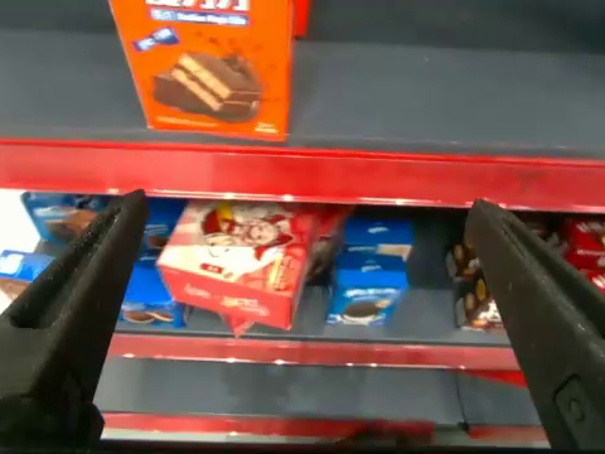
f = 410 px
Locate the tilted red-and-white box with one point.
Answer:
(237,264)
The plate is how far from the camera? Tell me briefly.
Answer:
No plate in view, so I can't say.
